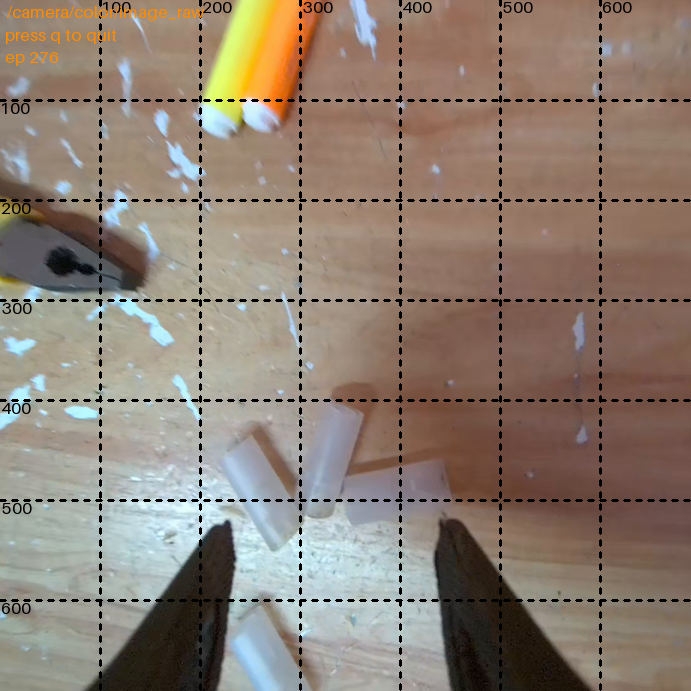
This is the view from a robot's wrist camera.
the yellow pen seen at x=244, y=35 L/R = left
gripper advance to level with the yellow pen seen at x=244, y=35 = 12.4 cm
